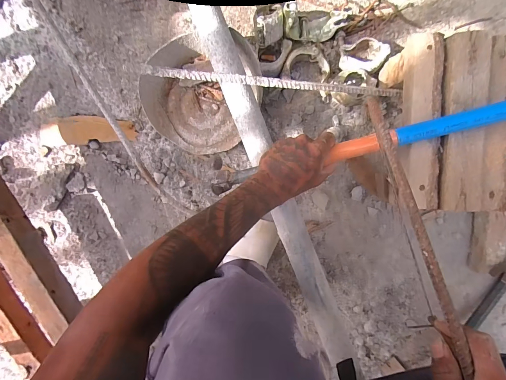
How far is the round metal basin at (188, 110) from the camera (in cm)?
54.1
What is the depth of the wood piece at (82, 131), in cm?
59.6
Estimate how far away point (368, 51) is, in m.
0.511
